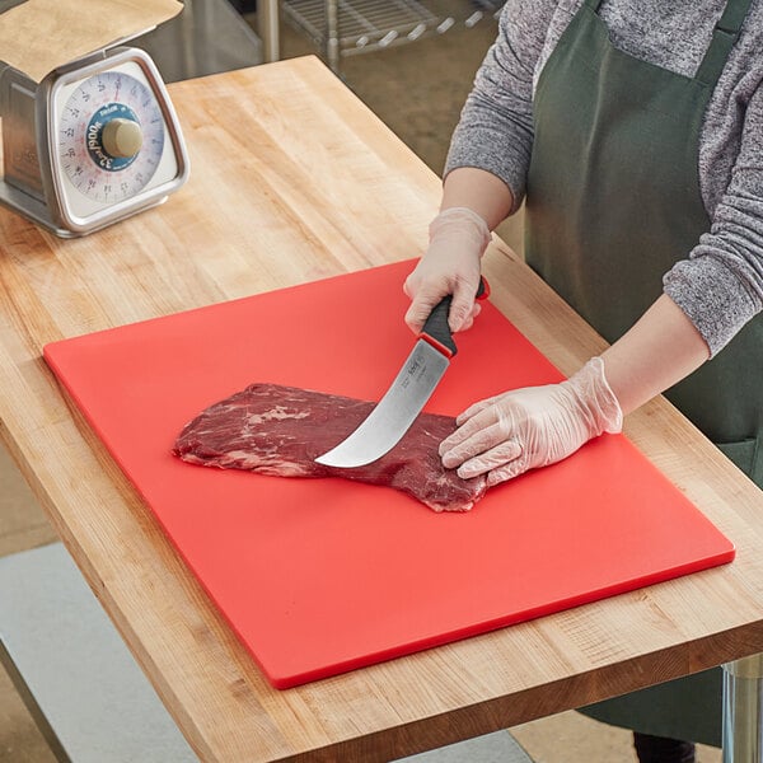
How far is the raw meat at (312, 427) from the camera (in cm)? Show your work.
Edges: (180, 431), (484, 488)
Real size ≈ 33.5 cm
Apparent size = √((484 − 180)² + (488 − 431)²) = 309 px
Focal length ≈ 3220 px
Distance from the camera = focal length × real size ÷ apparent size = 3220 × 33.5 ÷ 309 = 349.1 cm
